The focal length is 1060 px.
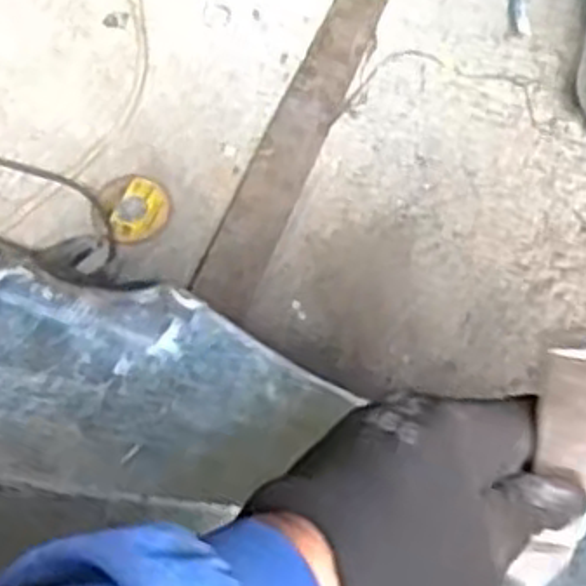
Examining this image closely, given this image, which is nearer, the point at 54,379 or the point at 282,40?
the point at 54,379

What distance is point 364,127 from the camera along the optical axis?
974 mm

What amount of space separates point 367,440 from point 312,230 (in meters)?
0.512

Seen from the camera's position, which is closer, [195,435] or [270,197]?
[195,435]

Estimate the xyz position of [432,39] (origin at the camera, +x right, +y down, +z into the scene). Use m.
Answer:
(0.136, -0.248, 1.023)

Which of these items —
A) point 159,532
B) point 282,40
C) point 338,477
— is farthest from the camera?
point 282,40

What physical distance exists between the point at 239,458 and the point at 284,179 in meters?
0.446

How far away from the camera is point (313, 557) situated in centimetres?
39.1

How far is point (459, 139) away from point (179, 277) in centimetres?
29.0

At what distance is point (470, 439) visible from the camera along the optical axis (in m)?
0.425

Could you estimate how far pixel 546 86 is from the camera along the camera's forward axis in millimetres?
993

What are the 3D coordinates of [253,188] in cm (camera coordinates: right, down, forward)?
(-3.6, -9.3, 94.1)

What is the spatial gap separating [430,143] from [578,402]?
600mm

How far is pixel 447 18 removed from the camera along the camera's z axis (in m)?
1.031

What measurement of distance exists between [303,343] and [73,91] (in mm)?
333

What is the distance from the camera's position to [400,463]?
40.7 centimetres

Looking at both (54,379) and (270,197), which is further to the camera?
(270,197)

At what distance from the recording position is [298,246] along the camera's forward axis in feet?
2.996

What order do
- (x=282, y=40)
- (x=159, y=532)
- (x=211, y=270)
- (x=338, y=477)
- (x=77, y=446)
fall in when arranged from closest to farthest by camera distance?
(x=159, y=532), (x=338, y=477), (x=77, y=446), (x=211, y=270), (x=282, y=40)

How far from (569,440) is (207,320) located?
0.217 m

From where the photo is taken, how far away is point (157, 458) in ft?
1.756

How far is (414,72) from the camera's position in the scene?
3.295ft

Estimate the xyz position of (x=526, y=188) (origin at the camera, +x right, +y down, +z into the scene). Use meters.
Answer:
(0.208, -0.094, 0.948)
